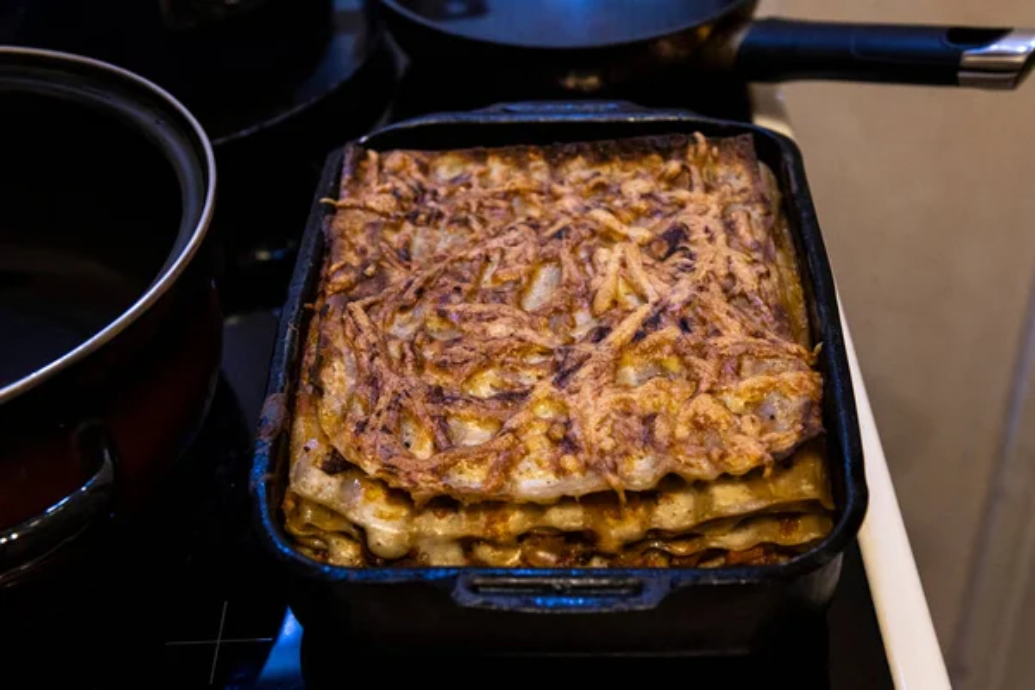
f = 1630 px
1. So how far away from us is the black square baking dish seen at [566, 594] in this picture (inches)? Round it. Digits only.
27
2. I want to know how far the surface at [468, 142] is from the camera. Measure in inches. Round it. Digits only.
37
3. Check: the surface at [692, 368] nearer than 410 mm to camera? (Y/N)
N
